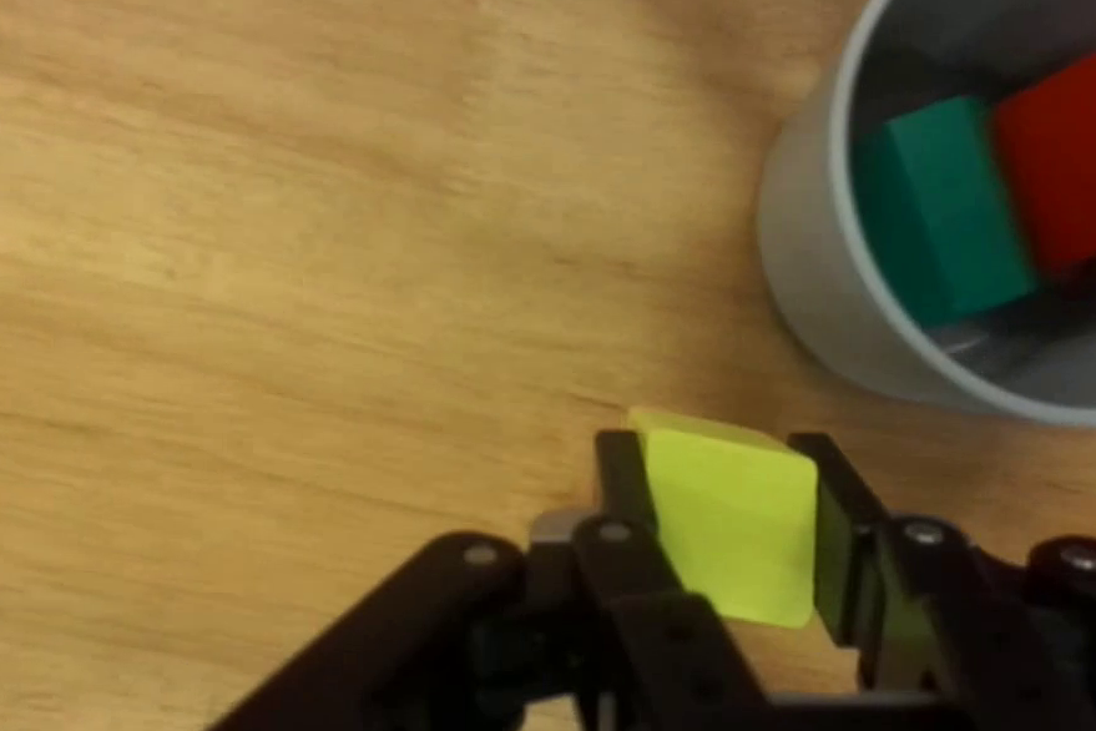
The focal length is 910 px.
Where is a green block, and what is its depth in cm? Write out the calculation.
Position in the image: (933, 197)
Endpoints: (910, 113), (967, 315)
Apparent span = √((967 − 910)² + (315 − 113)²) = 210 px
Actual span ≈ 4.0 cm
Distance = focal length × actual span ÷ apparent span = 910 × 4.0 ÷ 210 = 17.3 cm
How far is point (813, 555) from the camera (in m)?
0.151
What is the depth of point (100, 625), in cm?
18.4
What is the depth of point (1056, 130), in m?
0.163
